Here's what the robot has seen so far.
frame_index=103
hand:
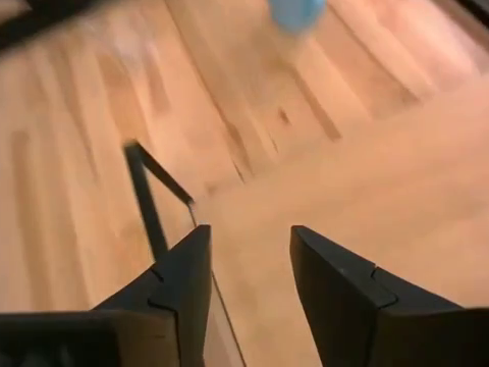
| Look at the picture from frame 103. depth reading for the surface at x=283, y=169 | 14.1 inches |
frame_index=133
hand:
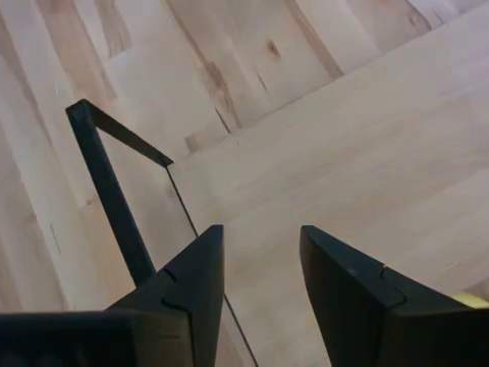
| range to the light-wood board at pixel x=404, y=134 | 11.0 inches |
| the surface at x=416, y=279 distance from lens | 10.2 inches |
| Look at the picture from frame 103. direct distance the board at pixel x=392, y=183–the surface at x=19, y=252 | 18.1 inches |
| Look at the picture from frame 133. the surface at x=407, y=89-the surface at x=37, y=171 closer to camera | The surface at x=407, y=89 |
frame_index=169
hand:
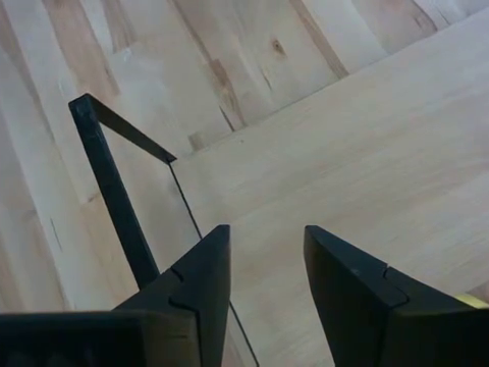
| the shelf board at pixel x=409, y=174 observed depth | 10.7 inches |
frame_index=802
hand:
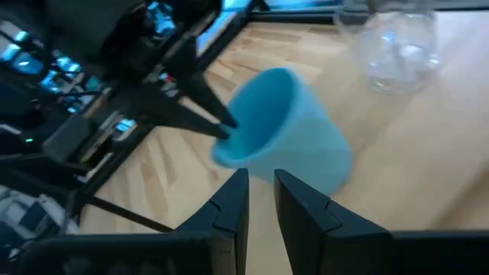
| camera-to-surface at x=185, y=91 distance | 8.6 inches |
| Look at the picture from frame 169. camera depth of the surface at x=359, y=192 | 10.8 inches |
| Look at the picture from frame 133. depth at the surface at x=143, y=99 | 14.2 inches |
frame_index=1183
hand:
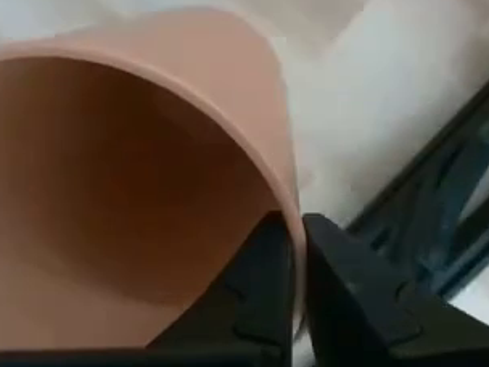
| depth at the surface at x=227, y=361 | 1.4 inches |
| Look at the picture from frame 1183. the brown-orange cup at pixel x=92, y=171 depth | 6.7 inches |
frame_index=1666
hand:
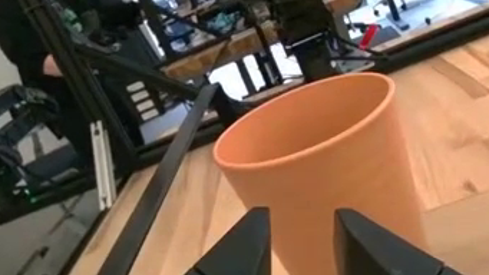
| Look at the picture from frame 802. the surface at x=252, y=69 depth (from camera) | 21.8 inches |
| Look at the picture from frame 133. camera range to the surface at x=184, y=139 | 13.7 inches |
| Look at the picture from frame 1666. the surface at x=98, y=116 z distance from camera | 31.2 inches |
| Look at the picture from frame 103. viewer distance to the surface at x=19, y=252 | 16.6 inches |
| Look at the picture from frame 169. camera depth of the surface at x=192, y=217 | 11.3 inches |
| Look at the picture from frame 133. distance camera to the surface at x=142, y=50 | 14.6 inches |
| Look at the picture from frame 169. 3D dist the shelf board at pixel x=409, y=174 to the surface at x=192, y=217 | 7.3 inches |
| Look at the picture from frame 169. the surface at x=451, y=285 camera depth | 10.0 inches |
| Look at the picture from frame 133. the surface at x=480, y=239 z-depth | 10.3 inches |
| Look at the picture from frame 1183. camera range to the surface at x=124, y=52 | 3.4 inches |
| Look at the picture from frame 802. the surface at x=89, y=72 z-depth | 7.4 inches |
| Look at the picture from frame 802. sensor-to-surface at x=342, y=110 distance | 10.9 inches |
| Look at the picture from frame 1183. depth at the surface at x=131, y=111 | 7.5 inches |
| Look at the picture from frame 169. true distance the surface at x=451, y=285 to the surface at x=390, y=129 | 5.2 inches |
